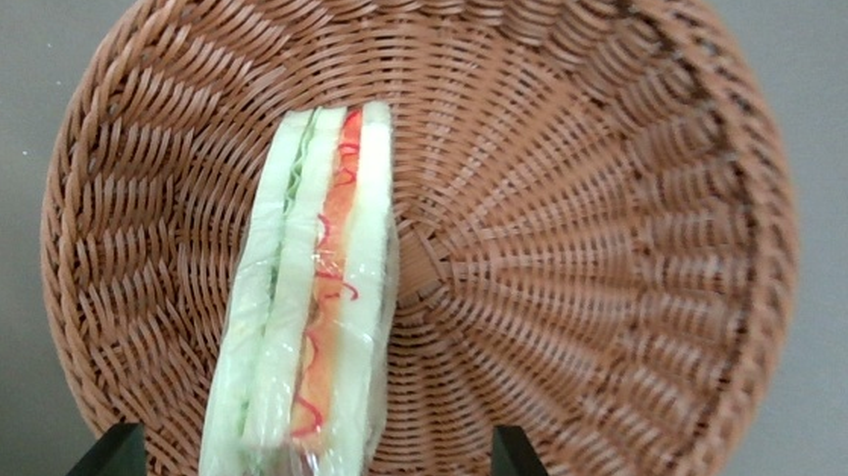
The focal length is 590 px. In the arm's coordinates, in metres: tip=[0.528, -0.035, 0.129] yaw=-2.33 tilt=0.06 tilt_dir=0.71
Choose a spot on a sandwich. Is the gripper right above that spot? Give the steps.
Sandwich: pixel (304, 313)
Going straight down, the gripper lands at: (327, 418)
Error right in the picture ≈ -0.009 m
Error up in the picture ≈ 0.027 m
Picture right, in the arm's axes = (cos(yaw), sin(yaw)) = (cos(-2.33), sin(-2.33)) = (-0.688, -0.725)
Picture up, in the arm's axes = (-sin(yaw), cos(yaw)) = (0.725, -0.688)
Move = error right × picture right + error up × picture up = -0.009 × (-0.688, -0.725) + 0.027 × (0.725, -0.688) = (0.026, -0.012) m
Target = tip + move = (0.528, -0.035) + (0.026, -0.012) = (0.554, -0.047) m
Distance to move = √(0.026² + (-0.012)²) = 0.029 m
Lined up (within 0.02 m)? 0.029 ≥ 0.02, so no
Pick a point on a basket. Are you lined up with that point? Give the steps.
Basket: pixel (604, 223)
Going straight down, the gripper lands at: (327, 418)
Error right in the picture ≈ 0.112 m
Error up in the picture ≈ 0.044 m
Picture right, in the arm's axes = (cos(yaw), sin(yaw)) = (cos(-2.33), sin(-2.33)) = (-0.688, -0.725)
Picture up, in the arm's axes = (-sin(yaw), cos(yaw)) = (0.725, -0.688)
Move = error right × picture right + error up × picture up = 0.112 × (-0.688, -0.725) + 0.044 × (0.725, -0.688) = (-0.045, -0.111) m
Target = tip + move = (0.528, -0.035) + (-0.045, -0.111) = (0.483, -0.146) m
Distance to move = √((-0.045)² + (-0.111)²) = 0.120 m
Lined up (within 0.02 m)? 0.120 ≥ 0.02, so no
